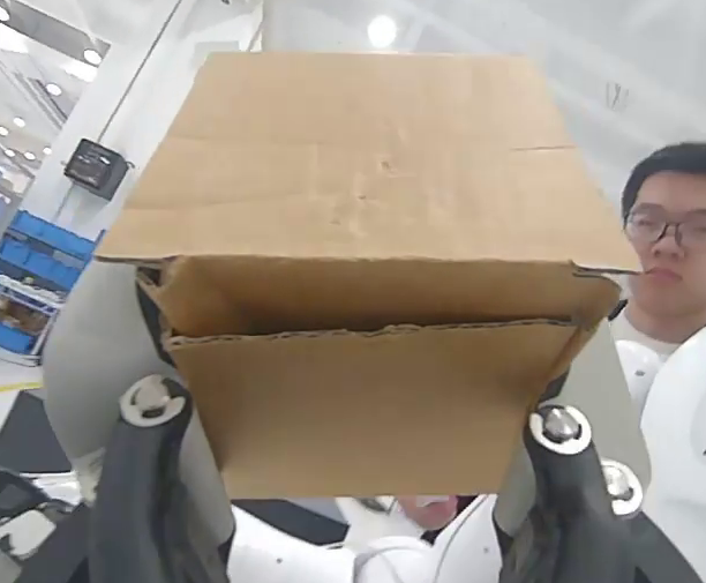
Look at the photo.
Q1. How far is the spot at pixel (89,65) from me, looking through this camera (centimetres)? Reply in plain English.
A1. Along the camera's viewing axis, the spot at pixel (89,65) is 696.4 cm out.

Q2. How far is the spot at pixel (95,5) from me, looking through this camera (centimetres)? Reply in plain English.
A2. Along the camera's viewing axis, the spot at pixel (95,5) is 669.5 cm out.

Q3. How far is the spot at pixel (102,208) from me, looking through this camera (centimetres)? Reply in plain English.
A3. Along the camera's viewing axis, the spot at pixel (102,208) is 695.2 cm out.

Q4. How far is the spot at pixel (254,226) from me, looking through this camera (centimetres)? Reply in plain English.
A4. Along the camera's viewing axis, the spot at pixel (254,226) is 8.7 cm out.

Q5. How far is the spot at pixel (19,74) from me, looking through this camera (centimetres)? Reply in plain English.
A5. Along the camera's viewing axis, the spot at pixel (19,74) is 677.9 cm out.

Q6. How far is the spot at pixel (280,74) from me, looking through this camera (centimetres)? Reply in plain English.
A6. Along the camera's viewing axis, the spot at pixel (280,74) is 12.5 cm out.

